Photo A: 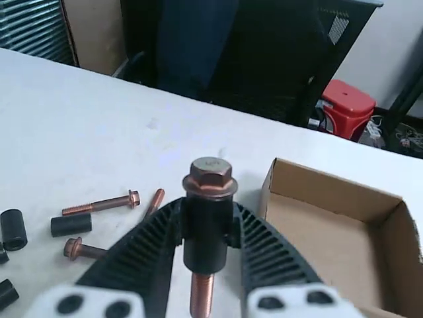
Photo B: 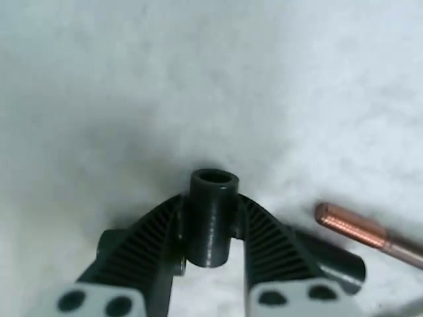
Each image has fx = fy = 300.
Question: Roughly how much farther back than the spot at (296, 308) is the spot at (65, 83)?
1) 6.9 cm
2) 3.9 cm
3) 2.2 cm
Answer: 2

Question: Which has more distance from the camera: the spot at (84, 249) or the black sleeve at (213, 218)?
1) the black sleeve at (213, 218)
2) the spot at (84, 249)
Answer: 2

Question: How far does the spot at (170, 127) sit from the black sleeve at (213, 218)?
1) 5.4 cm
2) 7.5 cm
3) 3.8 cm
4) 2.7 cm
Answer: 3

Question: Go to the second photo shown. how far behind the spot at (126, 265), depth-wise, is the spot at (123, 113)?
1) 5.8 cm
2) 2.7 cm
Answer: 2

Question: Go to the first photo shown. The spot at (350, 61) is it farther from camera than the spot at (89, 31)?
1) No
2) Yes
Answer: 2

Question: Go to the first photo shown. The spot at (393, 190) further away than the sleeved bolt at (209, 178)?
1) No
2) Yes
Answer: 2

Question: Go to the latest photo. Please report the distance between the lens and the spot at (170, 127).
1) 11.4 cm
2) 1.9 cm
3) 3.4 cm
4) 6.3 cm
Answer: 1

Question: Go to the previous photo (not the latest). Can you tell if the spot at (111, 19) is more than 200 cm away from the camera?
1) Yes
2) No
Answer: 2

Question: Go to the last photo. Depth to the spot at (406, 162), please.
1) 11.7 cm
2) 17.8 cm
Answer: 1

